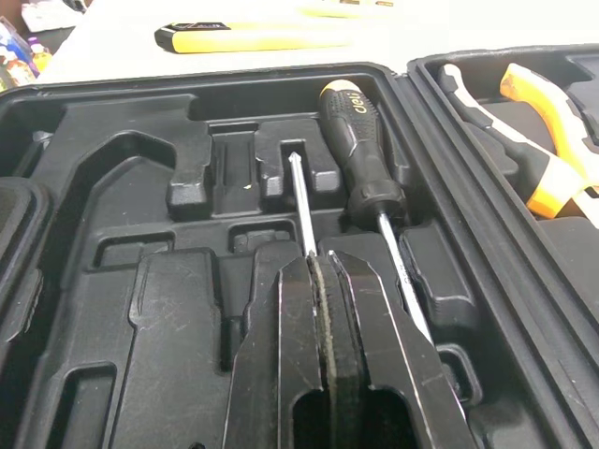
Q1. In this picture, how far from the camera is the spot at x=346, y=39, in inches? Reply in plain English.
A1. Estimated at 11 in.

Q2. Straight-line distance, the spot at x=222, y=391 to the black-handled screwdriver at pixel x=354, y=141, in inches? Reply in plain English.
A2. Best guess: 4 in.

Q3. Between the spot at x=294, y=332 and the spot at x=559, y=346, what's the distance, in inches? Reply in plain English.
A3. Best guess: 3 in.

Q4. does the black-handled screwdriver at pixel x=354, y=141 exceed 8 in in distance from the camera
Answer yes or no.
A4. no

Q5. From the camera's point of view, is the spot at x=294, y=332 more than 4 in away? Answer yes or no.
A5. no

